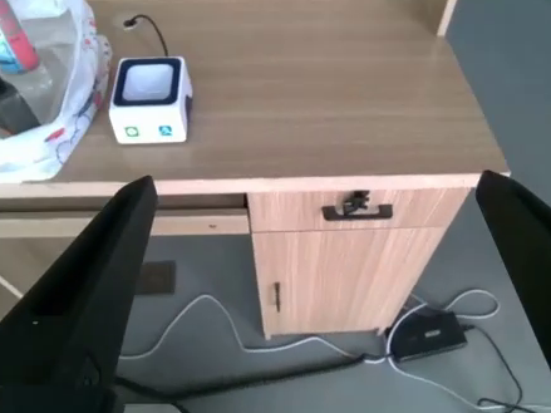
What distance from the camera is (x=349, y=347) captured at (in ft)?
3.786

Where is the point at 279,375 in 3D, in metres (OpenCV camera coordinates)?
(0.011, 0.461, 1.112)

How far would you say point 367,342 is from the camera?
1160 mm

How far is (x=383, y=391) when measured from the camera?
1089 millimetres

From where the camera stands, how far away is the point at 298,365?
1127 millimetres

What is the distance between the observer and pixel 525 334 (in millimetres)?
1176

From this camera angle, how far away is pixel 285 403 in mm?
1073

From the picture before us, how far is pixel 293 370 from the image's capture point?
1.118m

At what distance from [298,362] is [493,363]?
54.8 cm

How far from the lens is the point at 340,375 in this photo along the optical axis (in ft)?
3.641

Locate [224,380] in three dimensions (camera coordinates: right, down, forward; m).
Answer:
(-0.138, 0.470, 1.104)

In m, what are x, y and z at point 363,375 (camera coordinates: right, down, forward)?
(0.240, 0.462, 1.109)

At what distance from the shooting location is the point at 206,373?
111.3 centimetres
